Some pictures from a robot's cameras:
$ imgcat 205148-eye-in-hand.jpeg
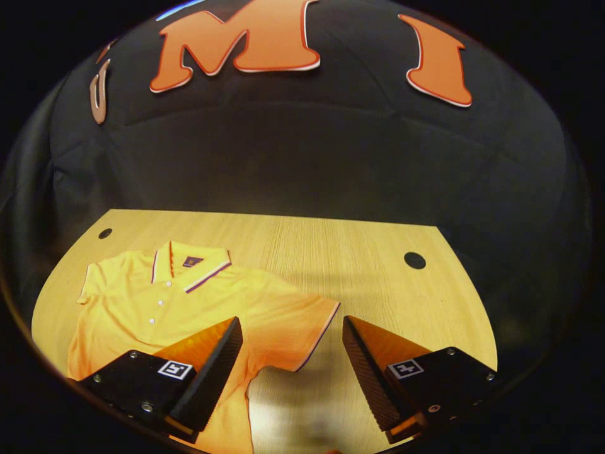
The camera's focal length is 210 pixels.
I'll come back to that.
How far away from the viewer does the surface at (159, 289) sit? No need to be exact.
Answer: Around 10 inches.
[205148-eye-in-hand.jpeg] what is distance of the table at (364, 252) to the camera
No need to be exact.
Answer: Around 16 inches.
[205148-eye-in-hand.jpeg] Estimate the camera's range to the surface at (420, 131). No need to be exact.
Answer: Around 12 inches.
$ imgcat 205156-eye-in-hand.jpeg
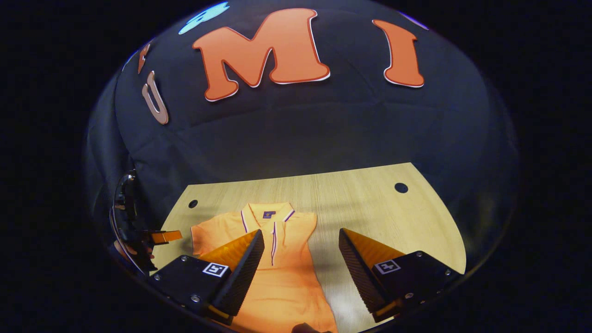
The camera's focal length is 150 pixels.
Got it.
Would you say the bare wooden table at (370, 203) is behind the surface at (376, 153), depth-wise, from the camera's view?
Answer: No.
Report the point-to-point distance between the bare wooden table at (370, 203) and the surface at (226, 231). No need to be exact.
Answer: Around 18 inches.
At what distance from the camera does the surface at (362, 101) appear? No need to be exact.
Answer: Around 13 inches.
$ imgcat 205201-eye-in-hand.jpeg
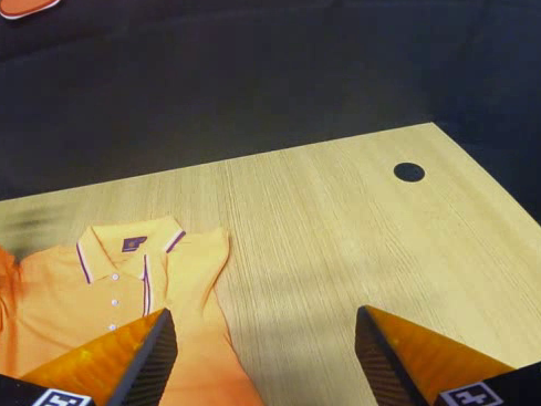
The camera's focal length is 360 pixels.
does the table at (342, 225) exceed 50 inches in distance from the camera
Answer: No.
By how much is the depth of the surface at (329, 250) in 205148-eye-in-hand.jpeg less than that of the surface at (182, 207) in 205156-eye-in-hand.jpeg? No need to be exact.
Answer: 4 inches.
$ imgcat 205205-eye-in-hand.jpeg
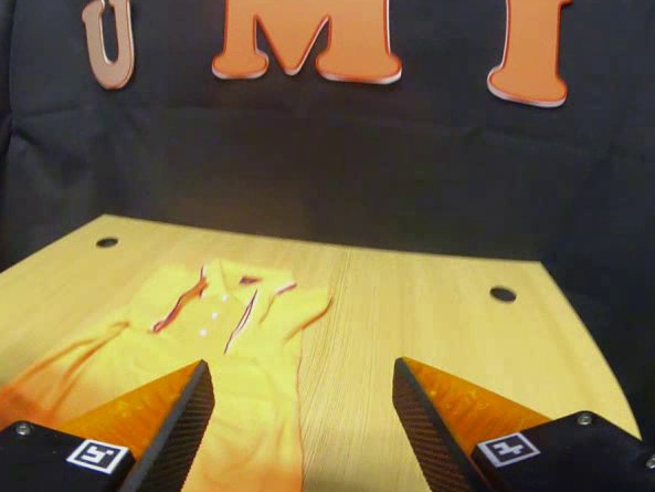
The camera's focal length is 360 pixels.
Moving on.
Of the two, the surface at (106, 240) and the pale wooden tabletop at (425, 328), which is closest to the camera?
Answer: The pale wooden tabletop at (425, 328).
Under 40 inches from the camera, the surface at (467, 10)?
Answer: Yes.
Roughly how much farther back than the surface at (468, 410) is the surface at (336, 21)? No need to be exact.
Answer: Around 15 inches.
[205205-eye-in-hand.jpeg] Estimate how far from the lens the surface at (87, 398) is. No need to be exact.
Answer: Around 11 inches.
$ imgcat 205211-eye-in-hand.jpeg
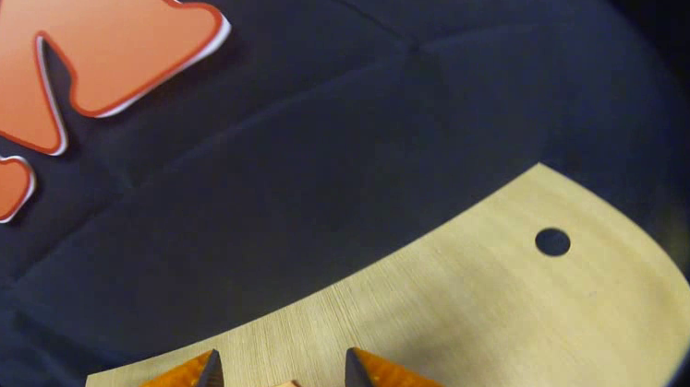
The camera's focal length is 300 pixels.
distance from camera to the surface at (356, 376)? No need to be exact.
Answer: Around 4 inches.
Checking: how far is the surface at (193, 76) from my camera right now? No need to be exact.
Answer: Around 8 inches.
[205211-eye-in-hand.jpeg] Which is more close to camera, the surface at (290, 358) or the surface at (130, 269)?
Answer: The surface at (130, 269).
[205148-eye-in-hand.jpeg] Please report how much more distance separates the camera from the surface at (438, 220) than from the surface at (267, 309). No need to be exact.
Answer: Around 7 inches.
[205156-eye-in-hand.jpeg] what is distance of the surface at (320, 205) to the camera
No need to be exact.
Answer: Around 17 inches.
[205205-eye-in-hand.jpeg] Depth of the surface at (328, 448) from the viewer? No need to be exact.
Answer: Around 12 inches.
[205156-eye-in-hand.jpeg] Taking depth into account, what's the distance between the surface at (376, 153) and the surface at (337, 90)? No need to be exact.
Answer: Around 12 inches.
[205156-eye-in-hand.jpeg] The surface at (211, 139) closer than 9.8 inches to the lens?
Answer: No.
